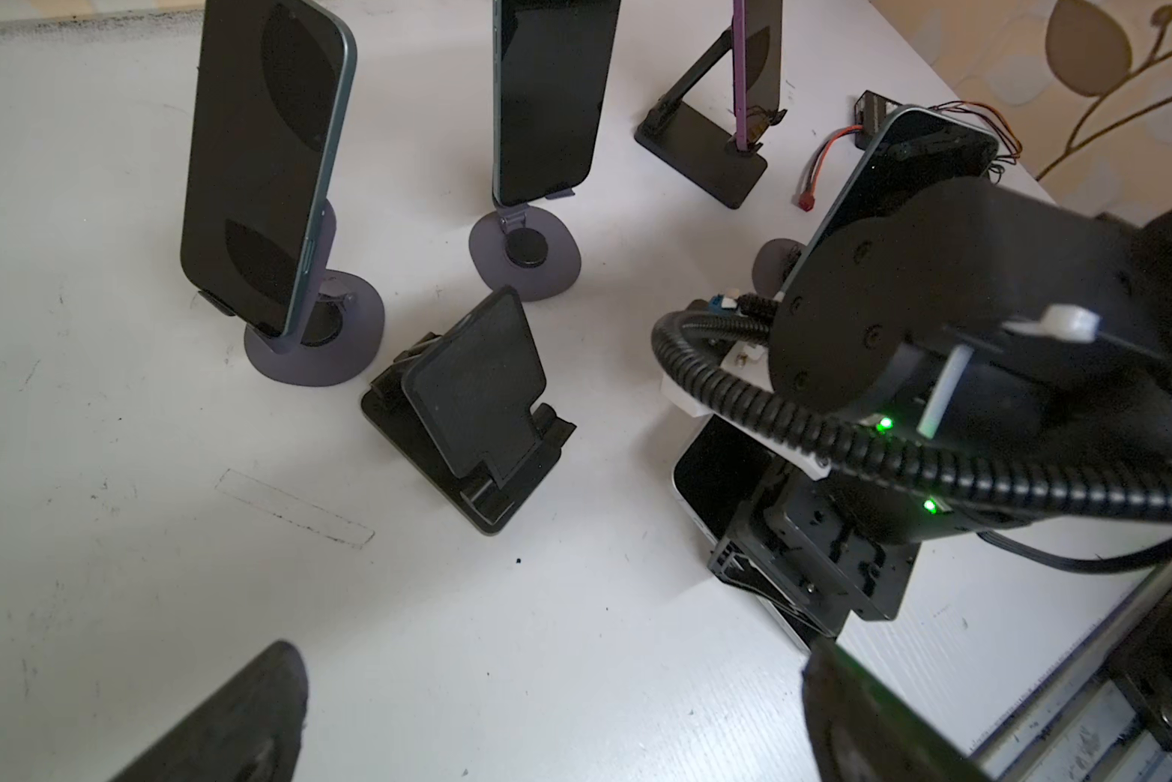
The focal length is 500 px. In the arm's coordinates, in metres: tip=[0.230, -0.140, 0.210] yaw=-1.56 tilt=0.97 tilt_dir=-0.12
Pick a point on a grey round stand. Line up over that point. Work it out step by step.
Grey round stand: pixel (521, 240)
Where the gripper would land: (479, 674)
Gap right in the image ~ 0.013 m
Gap up in the image ~ 0.272 m
Image right, in the arm's axes = (cos(yaw), sin(yaw)) = (cos(-1.56), sin(-1.56)) = (0.011, -1.000)
Image up, in the arm's axes = (-sin(yaw), cos(yaw)) = (1.000, 0.011)
Move = gap right * image right + gap up * image up = 0.013 * (0.011, -1.000) + 0.272 * (1.000, 0.011) = (0.272, -0.010) m
Goal = tip + move = (0.230, -0.140) + (0.272, -0.010) = (0.502, -0.150) m
Length of the move = sqrt(0.272**2 + (-0.010)**2) = 0.272 m
Lined up before moving (within 0.02 m)? 0.272 >= 0.02, so no
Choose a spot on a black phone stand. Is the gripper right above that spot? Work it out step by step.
Black phone stand: pixel (455, 393)
Where the gripper would land: (479, 674)
Gap right in the image ~ -0.024 m
Gap up in the image ~ 0.104 m
Image right, in the arm's axes = (cos(yaw), sin(yaw)) = (cos(-1.56), sin(-1.56)) = (0.011, -1.000)
Image up, in the arm's axes = (-sin(yaw), cos(yaw)) = (1.000, 0.011)
Move = gap right * image right + gap up * image up = -0.024 * (0.011, -1.000) + 0.104 * (1.000, 0.011) = (0.104, 0.025) m
Goal = tip + move = (0.230, -0.140) + (0.104, 0.025) = (0.334, -0.115) m
Length of the move = sqrt(0.104**2 + 0.025**2) = 0.107 m
Lined up (within 0.02 m)? 0.107 >= 0.02, so no
